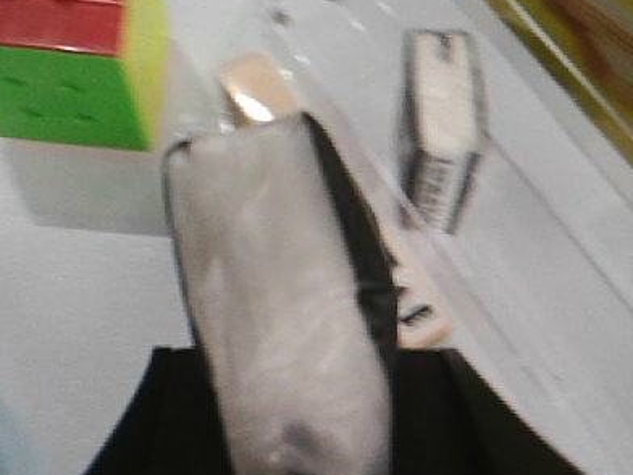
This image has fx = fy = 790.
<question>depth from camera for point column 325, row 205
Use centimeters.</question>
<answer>roughly 10.5 centimeters</answer>
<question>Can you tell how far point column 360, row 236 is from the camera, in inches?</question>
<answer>roughly 4.2 inches</answer>
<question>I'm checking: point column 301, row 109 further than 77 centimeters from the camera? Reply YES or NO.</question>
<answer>NO</answer>
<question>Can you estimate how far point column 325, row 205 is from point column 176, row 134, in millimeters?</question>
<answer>roughly 355 millimeters</answer>
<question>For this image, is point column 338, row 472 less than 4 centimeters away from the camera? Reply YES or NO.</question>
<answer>NO</answer>
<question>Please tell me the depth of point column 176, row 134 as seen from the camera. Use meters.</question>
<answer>roughly 0.447 meters</answer>
